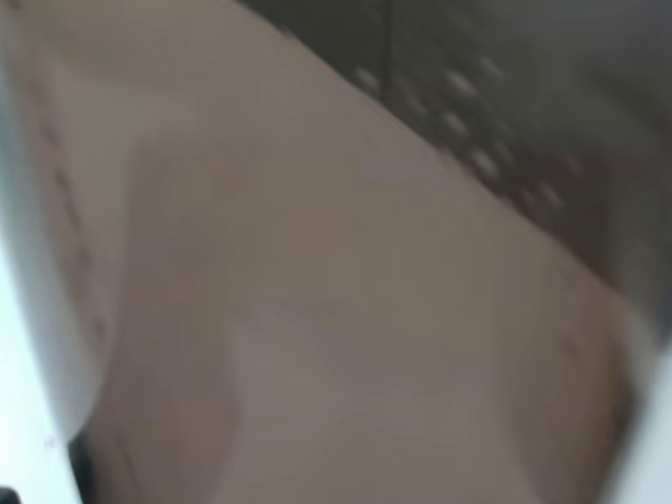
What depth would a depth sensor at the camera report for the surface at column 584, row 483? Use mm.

It's 272 mm away.

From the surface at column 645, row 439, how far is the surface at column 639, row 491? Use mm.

Approximately 22 mm.

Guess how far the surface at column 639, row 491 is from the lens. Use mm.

Close to 266 mm.

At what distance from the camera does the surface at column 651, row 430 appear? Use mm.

Roughly 286 mm.

